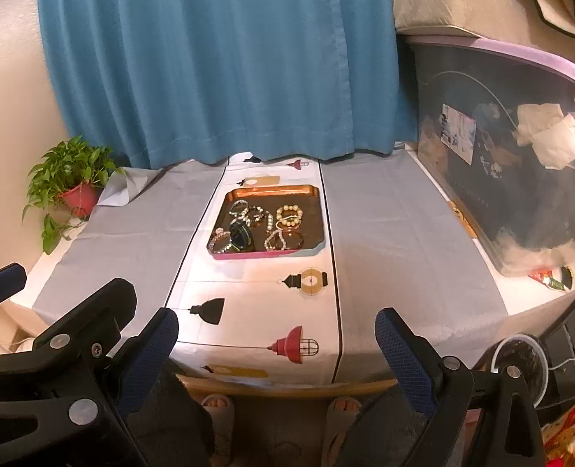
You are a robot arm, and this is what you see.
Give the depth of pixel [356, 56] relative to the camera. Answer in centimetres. ~59.8 centimetres
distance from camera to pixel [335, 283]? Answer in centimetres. ~45.4 centimetres
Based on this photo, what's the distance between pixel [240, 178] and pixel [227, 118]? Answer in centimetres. ~22.8 centimetres
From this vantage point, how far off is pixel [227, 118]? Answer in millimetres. ~796 millimetres
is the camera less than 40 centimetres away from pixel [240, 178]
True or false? False
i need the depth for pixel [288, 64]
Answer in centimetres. ~61.9 centimetres
